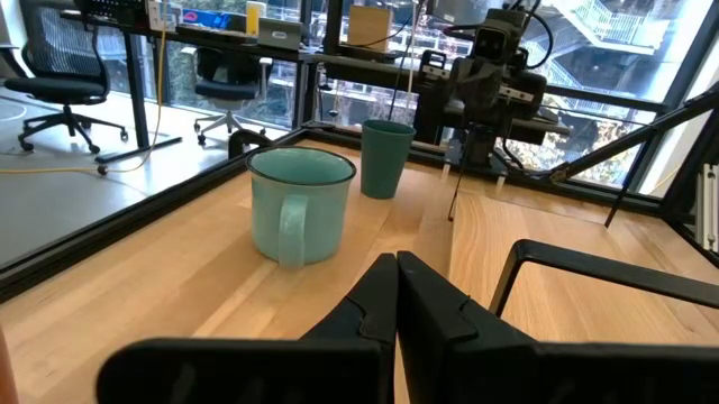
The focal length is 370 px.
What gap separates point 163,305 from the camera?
0.997ft

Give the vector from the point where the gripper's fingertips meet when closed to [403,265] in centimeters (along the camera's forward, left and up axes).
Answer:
(-1.7, 0.0, 0.4)

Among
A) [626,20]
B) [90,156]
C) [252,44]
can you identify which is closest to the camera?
[252,44]

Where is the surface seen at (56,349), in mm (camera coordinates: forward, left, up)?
(253, 215, -101)

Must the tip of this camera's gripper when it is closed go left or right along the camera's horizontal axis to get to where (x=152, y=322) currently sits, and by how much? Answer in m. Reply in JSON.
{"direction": "left", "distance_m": 0.178}

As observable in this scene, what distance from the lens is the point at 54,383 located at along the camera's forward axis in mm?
232

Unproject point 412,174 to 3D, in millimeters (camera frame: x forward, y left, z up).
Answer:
(687, -94, 59)

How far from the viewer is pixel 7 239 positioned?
1528mm

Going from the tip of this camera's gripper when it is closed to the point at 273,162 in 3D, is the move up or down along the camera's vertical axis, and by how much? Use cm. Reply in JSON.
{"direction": "up", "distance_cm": 6.8}

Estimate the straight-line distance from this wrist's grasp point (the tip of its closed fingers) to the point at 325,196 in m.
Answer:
0.243

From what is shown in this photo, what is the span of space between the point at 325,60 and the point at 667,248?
0.991 m

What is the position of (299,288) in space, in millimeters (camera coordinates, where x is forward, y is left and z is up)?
(349, 61, -80)

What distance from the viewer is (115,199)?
1923 millimetres

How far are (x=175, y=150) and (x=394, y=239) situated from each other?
2.578 metres

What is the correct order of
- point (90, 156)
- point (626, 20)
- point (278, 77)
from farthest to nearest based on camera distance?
1. point (278, 77)
2. point (90, 156)
3. point (626, 20)

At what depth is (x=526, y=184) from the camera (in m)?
0.719

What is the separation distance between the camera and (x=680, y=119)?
2.027ft

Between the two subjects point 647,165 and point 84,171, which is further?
point 84,171

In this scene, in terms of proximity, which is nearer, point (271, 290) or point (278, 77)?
point (271, 290)

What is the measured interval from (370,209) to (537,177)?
38.9cm

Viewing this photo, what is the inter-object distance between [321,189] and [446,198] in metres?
0.322

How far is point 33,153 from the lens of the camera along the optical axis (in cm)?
225.4

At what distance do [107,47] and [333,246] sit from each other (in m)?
2.853

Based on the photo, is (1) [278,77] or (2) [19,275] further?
(1) [278,77]

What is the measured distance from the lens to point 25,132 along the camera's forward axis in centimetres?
219.9

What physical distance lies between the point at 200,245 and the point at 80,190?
208.1 cm

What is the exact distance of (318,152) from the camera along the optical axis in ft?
1.401
